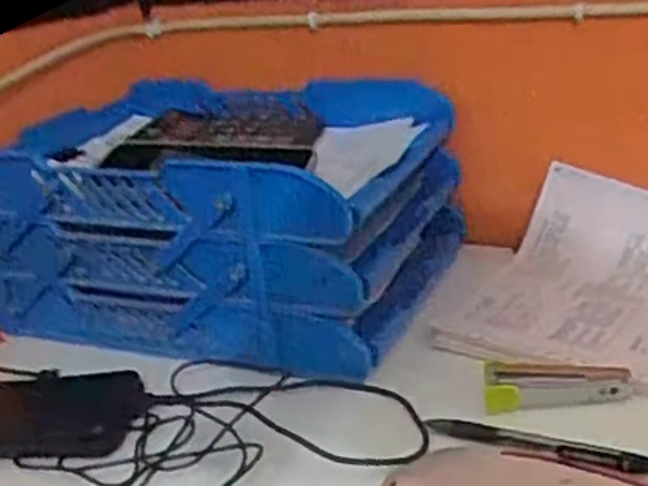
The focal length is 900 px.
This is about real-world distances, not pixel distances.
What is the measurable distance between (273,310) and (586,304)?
0.24 meters

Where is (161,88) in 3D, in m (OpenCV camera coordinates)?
(-0.159, -0.151, 0.878)

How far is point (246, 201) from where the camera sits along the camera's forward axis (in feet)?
2.00

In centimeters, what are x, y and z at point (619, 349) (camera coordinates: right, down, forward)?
(20.4, 7.4, 62.4)

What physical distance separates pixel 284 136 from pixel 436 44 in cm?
16.5

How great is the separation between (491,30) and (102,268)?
396mm

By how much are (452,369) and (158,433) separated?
21.2 cm

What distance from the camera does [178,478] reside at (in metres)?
0.54

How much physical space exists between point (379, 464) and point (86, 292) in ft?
0.97

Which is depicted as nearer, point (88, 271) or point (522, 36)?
point (88, 271)

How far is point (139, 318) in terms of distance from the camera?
695 millimetres

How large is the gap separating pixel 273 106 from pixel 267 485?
43.0 cm

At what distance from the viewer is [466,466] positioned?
1.717ft

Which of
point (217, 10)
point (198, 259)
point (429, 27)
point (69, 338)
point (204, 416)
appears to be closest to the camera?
point (204, 416)

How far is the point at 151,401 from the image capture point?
0.62 metres

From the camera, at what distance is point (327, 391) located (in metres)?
0.62

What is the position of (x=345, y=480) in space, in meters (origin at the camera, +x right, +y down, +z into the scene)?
(0.012, 0.136, 0.515)

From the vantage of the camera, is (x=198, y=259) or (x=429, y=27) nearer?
(x=198, y=259)

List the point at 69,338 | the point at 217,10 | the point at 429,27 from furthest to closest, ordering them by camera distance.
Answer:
the point at 217,10, the point at 429,27, the point at 69,338

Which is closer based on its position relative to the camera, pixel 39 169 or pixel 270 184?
pixel 270 184

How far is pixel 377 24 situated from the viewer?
817mm

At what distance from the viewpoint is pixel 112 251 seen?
26.75 inches

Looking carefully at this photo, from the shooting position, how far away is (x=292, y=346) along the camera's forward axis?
64.7 centimetres
